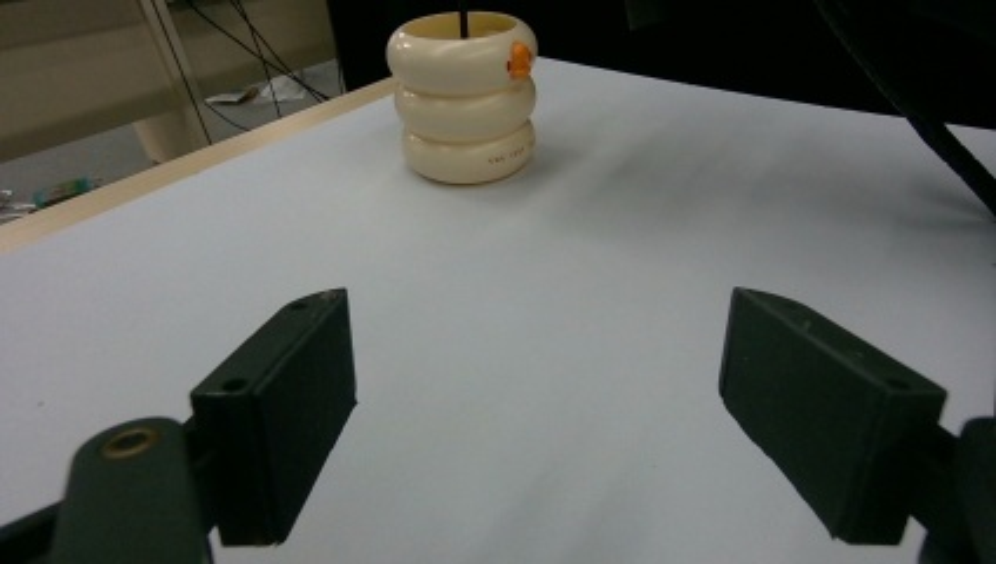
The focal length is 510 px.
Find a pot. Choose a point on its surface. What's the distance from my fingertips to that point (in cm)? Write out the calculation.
Where the fingertips would meet: at (541, 316), depth ≈ 11.4 cm
Pot: at (461, 99), depth ≈ 33.2 cm
Forward = object depth − fingertip depth = 33.2 − 11.4 = 21.8 cm
Right of the fingertips ≈ -3.3 cm
Down from the fingertips ≈ -12.6 cm
Distance = √(forward² + right² + down²) = √(21.8² + (-3.3)² + (-12.6)²) = 25.4 cm
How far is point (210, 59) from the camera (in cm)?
146.2
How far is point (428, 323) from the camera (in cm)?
26.8
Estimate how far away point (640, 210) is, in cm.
34.9
